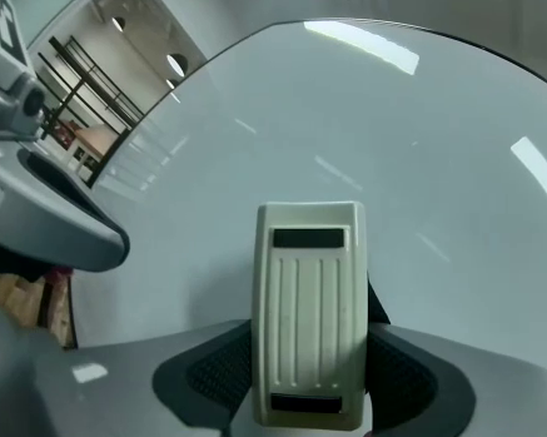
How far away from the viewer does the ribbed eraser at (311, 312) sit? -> 6.9 centimeters or so.
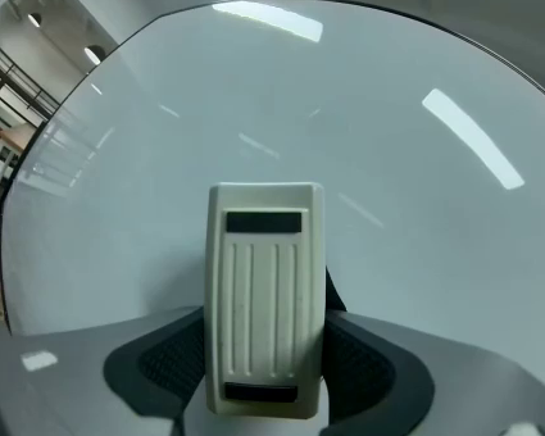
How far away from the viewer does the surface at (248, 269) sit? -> 8.7 centimeters or so.
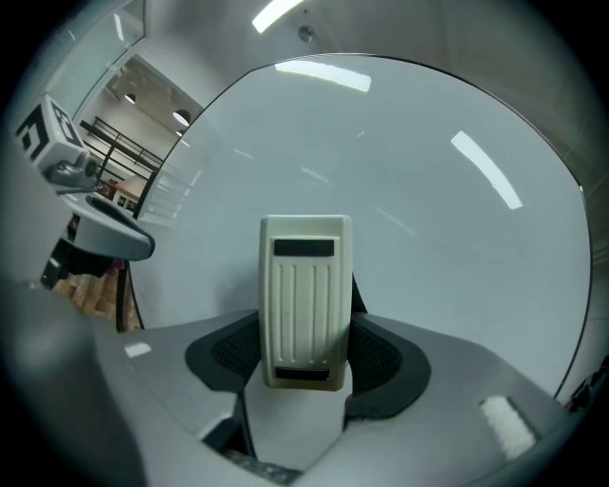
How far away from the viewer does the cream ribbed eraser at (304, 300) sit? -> 7.4 centimeters or so.
